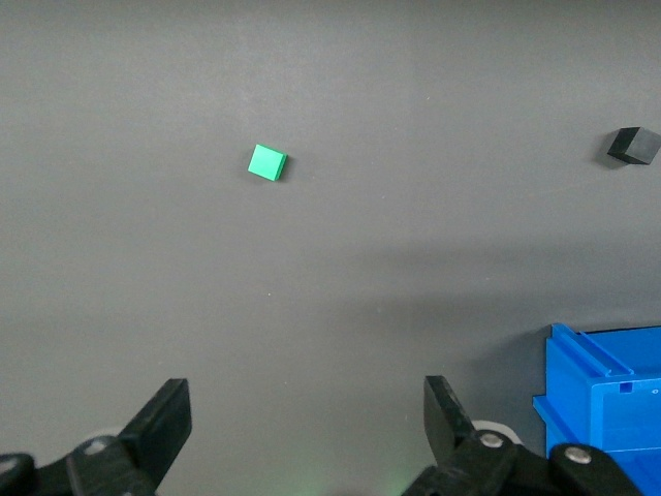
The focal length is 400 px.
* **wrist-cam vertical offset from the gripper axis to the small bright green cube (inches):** up: 5.7
